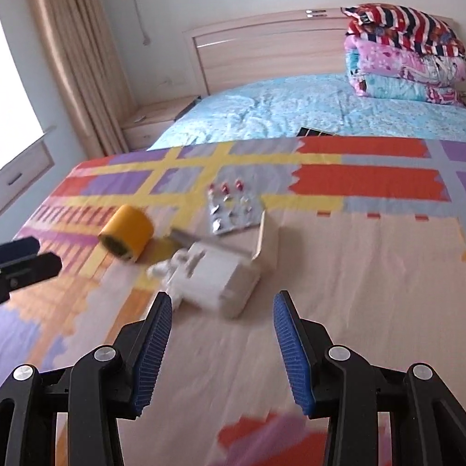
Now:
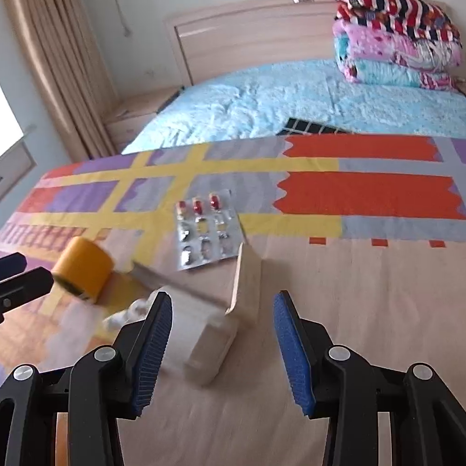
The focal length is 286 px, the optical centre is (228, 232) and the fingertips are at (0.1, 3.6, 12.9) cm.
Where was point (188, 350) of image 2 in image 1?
[222, 285]
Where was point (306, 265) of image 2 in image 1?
[314, 231]
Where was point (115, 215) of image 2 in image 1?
[151, 196]
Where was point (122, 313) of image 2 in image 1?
[165, 262]
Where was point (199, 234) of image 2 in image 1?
[227, 209]
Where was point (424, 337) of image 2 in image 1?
[411, 284]
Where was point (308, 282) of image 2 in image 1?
[316, 242]
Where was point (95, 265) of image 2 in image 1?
[139, 229]
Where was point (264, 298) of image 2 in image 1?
[281, 254]
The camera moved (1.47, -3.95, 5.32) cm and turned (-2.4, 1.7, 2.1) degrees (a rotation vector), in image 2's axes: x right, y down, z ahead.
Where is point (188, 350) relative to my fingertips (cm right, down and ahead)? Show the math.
In image 1: (222, 285)
Lens distortion: too large to triangulate
Depth ≈ 15.7 cm
Right of the camera ≈ -2.3 cm
Down from the camera ≈ 6.9 cm
Offset = (right, down, depth) - fingertips = (-2.3, 6.9, 15.7) - (0.1, 3.6, 12.9) = (-2.4, 3.3, 2.8) cm
Between the fingers? no
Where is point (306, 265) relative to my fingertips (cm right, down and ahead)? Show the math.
In image 1: (314, 231)
Lens distortion: small
Corrected for the turn = (314, 231) rotated by (2.4, -1.7, -2.1) degrees = (305, 216)
Shift in y = 216 - 265 = -49 px
Pixels from centre = 216 - 232 = -16 px
Depth = (focal length · move down - pixels from centre · move ahead) / shift = (286 · (-3.95) - (-16) · 5.32) / (-49) = (-1129.7 - (-85.12)) / (-49) = -1044.58 / (-49) = 21.3 cm
Right of the camera ≈ 6.0 cm
Down from the camera ≈ 2.6 cm
Offset = (right, down, depth) - fingertips = (6.0, 2.6, 21.3) - (0.1, 3.6, 12.9) = (5.9, -1.0, 8.4) cm
Between the fingers? no
